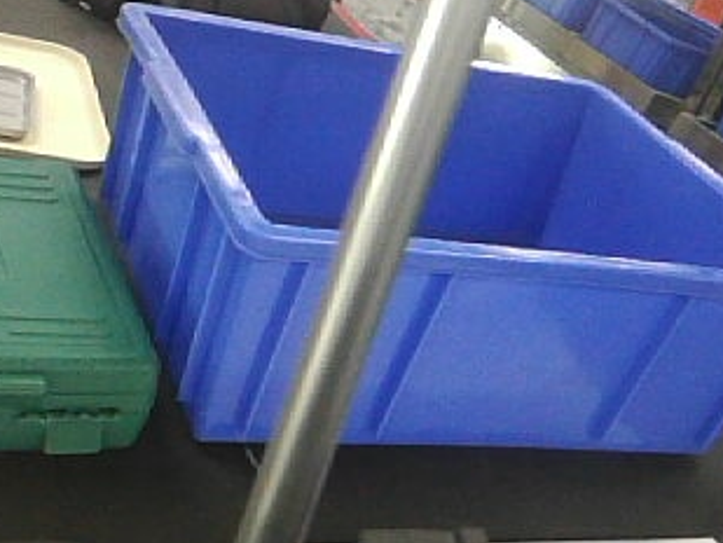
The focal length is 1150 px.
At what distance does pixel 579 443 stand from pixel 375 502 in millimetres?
181

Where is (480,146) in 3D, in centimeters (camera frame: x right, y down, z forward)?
(10.9, -11.6, 110.6)

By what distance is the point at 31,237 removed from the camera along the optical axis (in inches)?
29.86

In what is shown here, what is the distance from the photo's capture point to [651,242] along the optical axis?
103.8 cm

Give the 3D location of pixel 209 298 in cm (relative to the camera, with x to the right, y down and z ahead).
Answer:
(-9.4, 1.7, 71.4)

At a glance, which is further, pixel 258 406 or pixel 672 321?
pixel 672 321

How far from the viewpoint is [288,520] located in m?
0.108

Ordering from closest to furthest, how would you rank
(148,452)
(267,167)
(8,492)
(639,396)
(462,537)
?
(462,537)
(8,492)
(148,452)
(639,396)
(267,167)

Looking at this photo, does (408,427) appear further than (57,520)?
Yes

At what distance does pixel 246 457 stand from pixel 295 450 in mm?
670

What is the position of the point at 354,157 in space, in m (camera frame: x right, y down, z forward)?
(-0.007, -0.102, 1.057)

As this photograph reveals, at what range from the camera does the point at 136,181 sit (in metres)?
0.856

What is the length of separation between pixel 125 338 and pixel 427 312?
0.636ft

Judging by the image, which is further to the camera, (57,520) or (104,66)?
(104,66)

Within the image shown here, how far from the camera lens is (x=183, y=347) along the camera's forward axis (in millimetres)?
760

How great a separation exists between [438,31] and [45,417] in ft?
1.996

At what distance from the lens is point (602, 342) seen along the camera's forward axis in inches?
32.84

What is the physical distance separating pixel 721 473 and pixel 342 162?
1.345 feet

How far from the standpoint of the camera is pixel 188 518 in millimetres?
727

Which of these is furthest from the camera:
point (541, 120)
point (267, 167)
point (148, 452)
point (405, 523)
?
point (541, 120)

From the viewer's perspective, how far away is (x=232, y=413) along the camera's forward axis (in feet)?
2.451

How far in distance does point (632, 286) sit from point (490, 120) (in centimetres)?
34.0

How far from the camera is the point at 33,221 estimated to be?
0.777 meters
